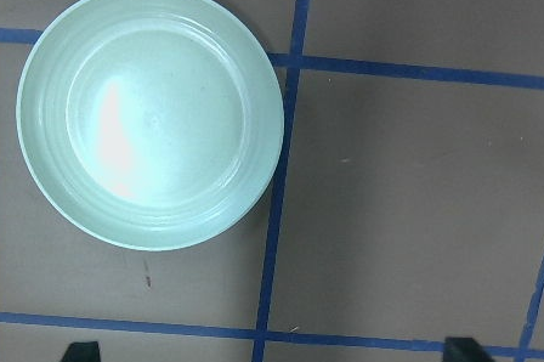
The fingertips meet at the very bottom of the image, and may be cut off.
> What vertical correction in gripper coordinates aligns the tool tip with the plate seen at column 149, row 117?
up by 5 cm
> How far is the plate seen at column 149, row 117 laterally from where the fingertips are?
left by 8 cm
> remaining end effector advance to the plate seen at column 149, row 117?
30 cm
